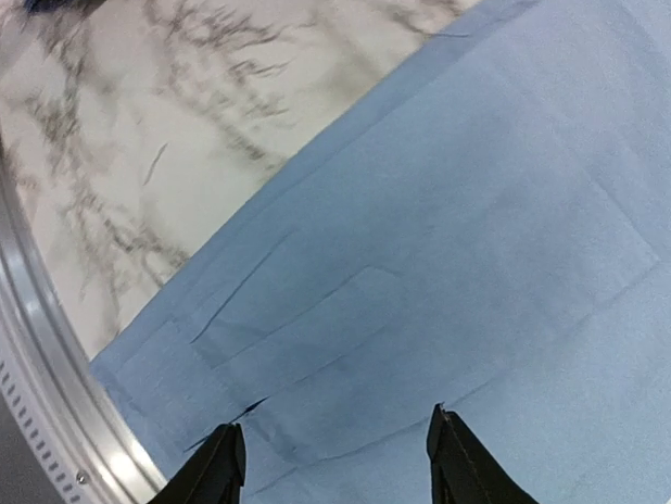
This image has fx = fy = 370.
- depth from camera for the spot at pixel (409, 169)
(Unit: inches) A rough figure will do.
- 7 in.
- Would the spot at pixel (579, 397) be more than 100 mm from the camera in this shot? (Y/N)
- Y.
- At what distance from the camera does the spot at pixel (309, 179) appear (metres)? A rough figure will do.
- 0.20 m.
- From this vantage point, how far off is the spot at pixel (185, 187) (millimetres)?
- 209 mm.
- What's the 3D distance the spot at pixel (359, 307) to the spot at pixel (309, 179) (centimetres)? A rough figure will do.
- 7 cm.
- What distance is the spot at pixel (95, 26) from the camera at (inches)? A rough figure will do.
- 9 in.
